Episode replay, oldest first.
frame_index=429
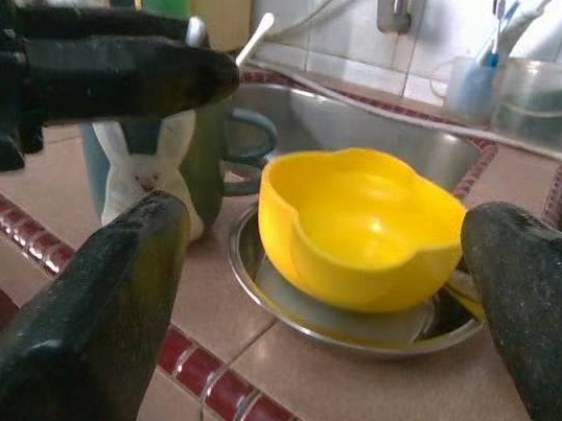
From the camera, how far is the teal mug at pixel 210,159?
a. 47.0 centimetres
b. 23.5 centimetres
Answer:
b
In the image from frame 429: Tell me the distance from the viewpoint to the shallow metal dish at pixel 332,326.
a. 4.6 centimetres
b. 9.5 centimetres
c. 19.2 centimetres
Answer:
c
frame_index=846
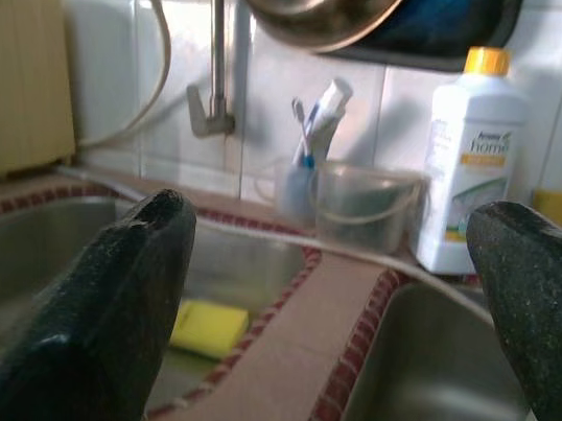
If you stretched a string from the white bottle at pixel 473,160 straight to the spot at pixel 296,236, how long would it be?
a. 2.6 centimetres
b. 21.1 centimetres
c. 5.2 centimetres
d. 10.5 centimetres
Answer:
b
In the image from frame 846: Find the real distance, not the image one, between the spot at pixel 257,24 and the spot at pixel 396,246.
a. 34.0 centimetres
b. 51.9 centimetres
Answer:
a
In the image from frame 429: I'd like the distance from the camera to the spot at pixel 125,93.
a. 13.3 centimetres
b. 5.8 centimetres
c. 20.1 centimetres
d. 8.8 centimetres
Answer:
a
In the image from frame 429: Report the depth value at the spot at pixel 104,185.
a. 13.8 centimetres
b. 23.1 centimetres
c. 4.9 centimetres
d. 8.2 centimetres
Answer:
b
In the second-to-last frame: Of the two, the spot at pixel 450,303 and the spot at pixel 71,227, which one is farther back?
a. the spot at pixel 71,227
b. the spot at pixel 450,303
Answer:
a
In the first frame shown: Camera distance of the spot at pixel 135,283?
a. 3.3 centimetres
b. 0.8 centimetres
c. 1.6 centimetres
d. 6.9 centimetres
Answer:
d
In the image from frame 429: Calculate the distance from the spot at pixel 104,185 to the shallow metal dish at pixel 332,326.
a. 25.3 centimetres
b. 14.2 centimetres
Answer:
b
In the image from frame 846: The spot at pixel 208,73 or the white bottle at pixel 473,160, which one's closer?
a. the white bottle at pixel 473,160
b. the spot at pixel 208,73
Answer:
a
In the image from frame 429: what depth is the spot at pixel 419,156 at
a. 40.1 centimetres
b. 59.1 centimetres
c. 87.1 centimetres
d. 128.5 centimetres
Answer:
b
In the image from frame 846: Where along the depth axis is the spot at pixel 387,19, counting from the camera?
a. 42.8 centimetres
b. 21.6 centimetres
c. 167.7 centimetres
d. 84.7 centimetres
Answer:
a
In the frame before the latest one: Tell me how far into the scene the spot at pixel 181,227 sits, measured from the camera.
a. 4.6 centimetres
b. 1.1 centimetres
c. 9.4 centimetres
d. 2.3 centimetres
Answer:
c
